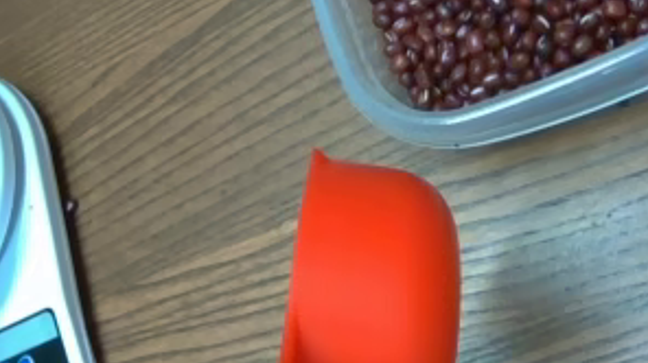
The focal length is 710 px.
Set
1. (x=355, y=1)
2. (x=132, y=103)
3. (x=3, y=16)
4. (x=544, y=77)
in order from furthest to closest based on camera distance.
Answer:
1. (x=3, y=16)
2. (x=132, y=103)
3. (x=355, y=1)
4. (x=544, y=77)

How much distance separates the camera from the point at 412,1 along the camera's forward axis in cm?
26.3

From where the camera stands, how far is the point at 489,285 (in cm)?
27.6

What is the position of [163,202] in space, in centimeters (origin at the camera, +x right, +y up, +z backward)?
(-8.0, -1.0, -34.8)

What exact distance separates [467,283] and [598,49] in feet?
0.33

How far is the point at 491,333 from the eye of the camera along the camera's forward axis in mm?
272

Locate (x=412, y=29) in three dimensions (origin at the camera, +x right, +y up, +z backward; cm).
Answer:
(3.2, 5.5, -26.1)

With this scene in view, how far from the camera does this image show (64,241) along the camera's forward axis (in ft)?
1.15

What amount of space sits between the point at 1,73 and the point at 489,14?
0.30 m

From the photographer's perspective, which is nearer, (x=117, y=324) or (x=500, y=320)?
(x=500, y=320)

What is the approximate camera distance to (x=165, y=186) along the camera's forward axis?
13.75 inches

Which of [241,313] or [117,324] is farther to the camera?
[117,324]

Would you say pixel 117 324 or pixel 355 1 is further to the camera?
pixel 117 324

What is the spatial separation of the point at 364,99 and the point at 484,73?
44 mm

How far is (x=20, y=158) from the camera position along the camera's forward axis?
36.0 cm

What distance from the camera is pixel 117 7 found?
0.39 metres

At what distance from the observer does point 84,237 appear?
14.36 inches

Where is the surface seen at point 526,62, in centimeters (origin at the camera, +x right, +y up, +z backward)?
(6.6, 3.9, -23.8)

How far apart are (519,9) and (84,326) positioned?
0.24 meters

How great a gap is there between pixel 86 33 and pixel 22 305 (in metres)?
0.15

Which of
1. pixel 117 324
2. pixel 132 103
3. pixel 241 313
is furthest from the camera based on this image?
pixel 132 103

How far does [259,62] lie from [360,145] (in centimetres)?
6.9

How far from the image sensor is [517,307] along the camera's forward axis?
27.0cm
